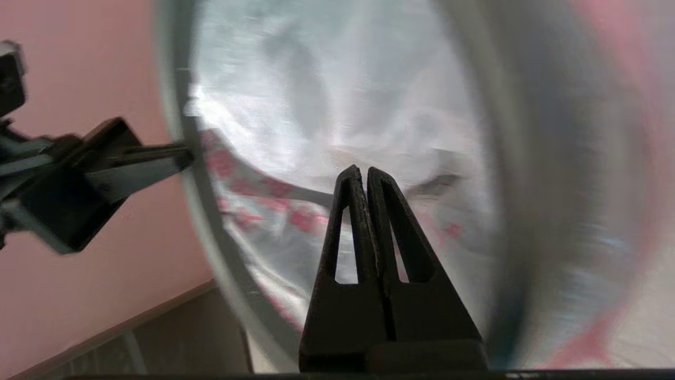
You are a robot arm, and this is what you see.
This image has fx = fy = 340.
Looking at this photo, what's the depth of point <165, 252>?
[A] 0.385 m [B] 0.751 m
[B] 0.751 m
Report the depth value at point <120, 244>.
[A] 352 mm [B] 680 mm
[B] 680 mm
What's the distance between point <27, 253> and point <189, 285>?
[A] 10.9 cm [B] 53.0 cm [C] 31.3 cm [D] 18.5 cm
[C] 31.3 cm
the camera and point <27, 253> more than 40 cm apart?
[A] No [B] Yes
[B] Yes
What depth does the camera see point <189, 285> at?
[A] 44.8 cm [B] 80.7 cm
[B] 80.7 cm
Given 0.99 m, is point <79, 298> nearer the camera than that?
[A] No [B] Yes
[B] Yes
